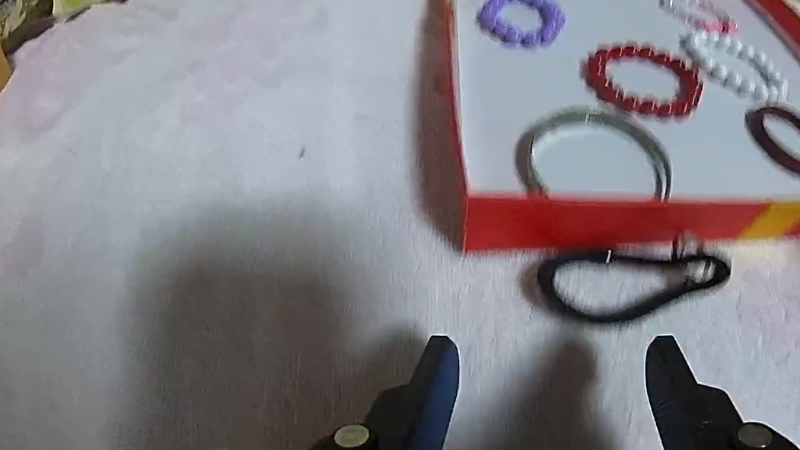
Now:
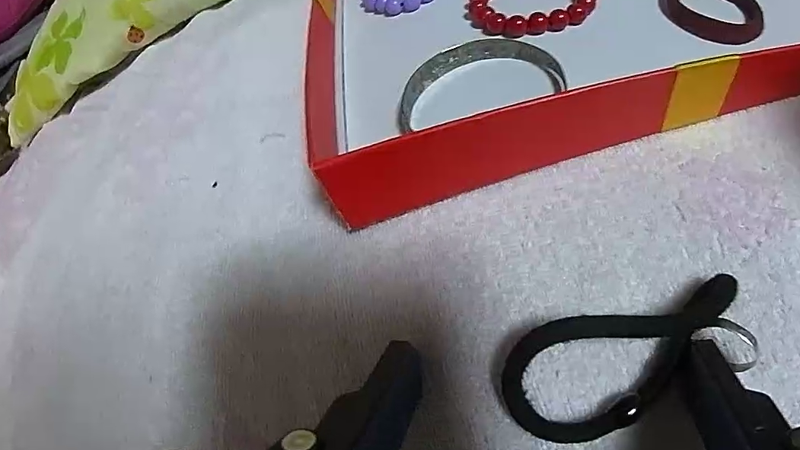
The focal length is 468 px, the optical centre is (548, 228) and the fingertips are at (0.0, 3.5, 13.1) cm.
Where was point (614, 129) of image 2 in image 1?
[701, 232]
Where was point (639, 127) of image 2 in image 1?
[719, 234]
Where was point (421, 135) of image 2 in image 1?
[572, 201]
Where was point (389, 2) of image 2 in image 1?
[510, 31]
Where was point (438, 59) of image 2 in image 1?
[561, 115]
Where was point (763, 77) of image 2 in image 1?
out of view
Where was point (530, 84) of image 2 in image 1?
[635, 165]
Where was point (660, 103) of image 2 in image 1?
[741, 222]
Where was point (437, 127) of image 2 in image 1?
[586, 199]
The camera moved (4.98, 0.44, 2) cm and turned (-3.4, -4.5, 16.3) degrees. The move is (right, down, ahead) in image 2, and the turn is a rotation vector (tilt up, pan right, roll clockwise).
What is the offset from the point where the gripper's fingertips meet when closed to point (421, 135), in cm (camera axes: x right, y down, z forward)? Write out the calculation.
In image 1: (572, 201)
Lens distortion: small
With the camera's turn undone = (572, 201) rotated by (3.4, 4.5, -16.3) degrees = (596, 162)
Disparity in x = 596 - 421 = 175 px
Pixels from centre = 596 - 548 = 48 px
Depth = (focal length * move right - pixels from centre * move ahead) / disparity = (468 * 4.98 - 48 * 2) / 175 = (2330.64 - 96) / 175 = 2234.64 / 175 = 12.8 cm
Right of the camera ~ -3.6 cm
Down from the camera ~ -2.6 cm
From the fingertips = (right, down, depth) - fingertips = (-3.6, -2.6, 12.8) - (0.0, 3.5, 13.1) = (-3.6, -6.1, -0.3) cm
Is that point where the fingertips would close? no
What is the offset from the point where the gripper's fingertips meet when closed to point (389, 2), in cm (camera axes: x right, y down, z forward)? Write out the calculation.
In image 1: (510, 31)
Lens distortion: too large to triangulate
Depth ~ 21.2 cm
Right of the camera ~ -8.2 cm
Down from the camera ~ -11.7 cm
From the fingertips = (right, down, depth) - fingertips = (-8.2, -11.7, 21.2) - (0.0, 3.5, 13.1) = (-8.2, -15.2, 8.1) cm
Is that point where the fingertips would close? no
